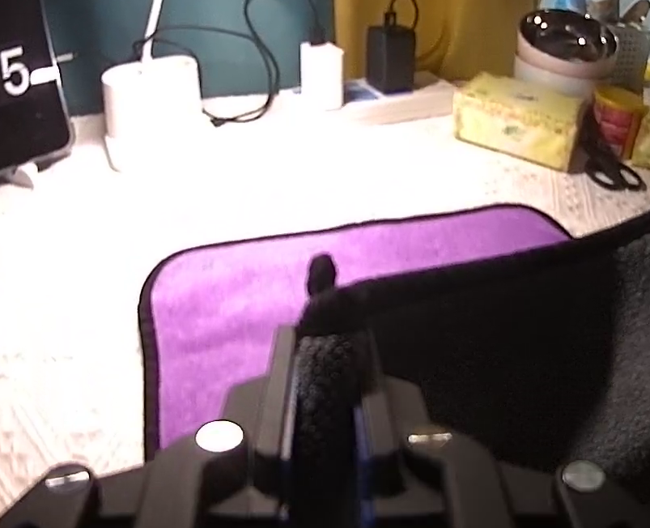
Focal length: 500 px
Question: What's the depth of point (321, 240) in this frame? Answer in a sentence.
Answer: The estimated depth of point (321, 240) from the camera is 0.337 m.

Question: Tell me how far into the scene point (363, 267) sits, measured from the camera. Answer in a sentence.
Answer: The camera sees point (363, 267) at a depth of 0.315 m.

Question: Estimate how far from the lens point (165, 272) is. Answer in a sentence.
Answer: Point (165, 272) sits 0.306 m from the camera.

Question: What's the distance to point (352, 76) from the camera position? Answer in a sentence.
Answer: From the viewpoint of this photo, point (352, 76) is 0.542 m away.

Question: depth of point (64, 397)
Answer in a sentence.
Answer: In this image, the depth of point (64, 397) is roughly 0.229 m.

